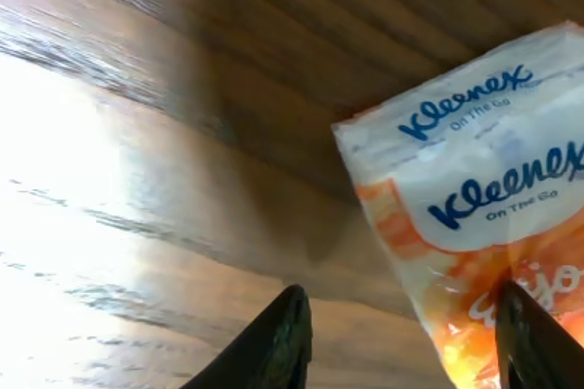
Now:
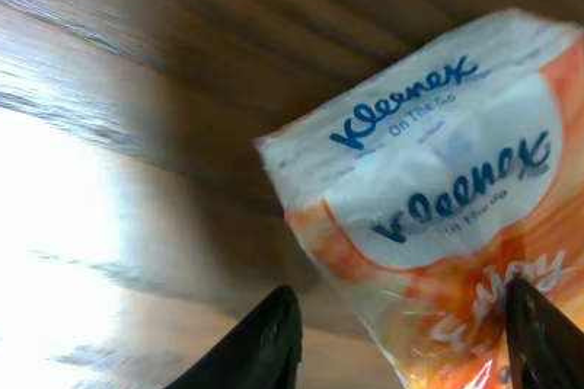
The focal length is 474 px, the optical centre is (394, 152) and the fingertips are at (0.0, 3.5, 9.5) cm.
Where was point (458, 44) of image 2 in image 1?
[516, 53]
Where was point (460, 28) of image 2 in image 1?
[519, 39]
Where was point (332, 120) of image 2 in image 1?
[401, 113]
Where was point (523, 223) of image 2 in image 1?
[570, 221]
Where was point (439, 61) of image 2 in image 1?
[498, 68]
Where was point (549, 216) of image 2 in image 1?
out of view
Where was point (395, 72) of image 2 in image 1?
[458, 74]
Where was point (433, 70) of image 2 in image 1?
[492, 76]
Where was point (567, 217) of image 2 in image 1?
out of view
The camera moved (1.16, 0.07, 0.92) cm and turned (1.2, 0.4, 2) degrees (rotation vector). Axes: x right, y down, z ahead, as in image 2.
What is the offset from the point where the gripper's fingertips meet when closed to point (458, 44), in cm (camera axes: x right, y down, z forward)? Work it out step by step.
In image 1: (516, 53)
Lens distortion: small
Corrected for the turn = (516, 53) rotated by (-1.2, -0.4, -2) degrees = (509, 59)
Disparity in x = 509 − 458 = 51 px
Pixels from centre = 509 − 394 = 115 px
Depth = (focal length × move right − pixels from centre × move ahead) / disparity = (474 × 1.16 − 115 × 0.92) / 51 = (549.84 − 105.8) / 51 = 444.04 / 51 = 8.7 cm
Right of the camera = (x − centre x) × depth / focal length = (458 − 394) × 8.7 / 474 = 1.2 cm
Down from the camera = (y − centre y) × depth / focal length = (44 − 152) × 8.7 / 474 = -2.0 cm
Offset = (right, down, depth) − fingertips = (1.2, -2.0, 8.7) − (0.0, 3.5, 9.5) = (1.2, -5.5, -0.8) cm
Would closing now pinch that exact spot? no
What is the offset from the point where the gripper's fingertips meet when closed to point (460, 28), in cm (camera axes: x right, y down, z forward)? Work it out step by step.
In image 1: (519, 39)
Lens distortion: small
Corrected for the turn = (519, 39) rotated by (-1.2, -0.4, -2) degrees = (511, 45)
Disparity in x = 511 − 460 = 51 px
Pixels from centre = 511 − 394 = 117 px
Depth = (focal length × move right − pixels from centre × move ahead) / disparity = (474 × 1.16 − 117 × 0.92) / 51 = (549.84 − 107.64) / 51 = 442.2 / 51 = 8.7 cm
Right of the camera = (x − centre x) × depth / focal length = (460 − 394) × 8.7 / 474 = 1.2 cm
Down from the camera = (y − centre y) × depth / focal length = (28 − 152) × 8.7 / 474 = -2.3 cm
Offset = (right, down, depth) − fingertips = (1.2, -2.3, 8.7) − (0.0, 3.5, 9.5) = (1.2, -5.8, -0.8) cm
Would closing now pinch that exact spot? no
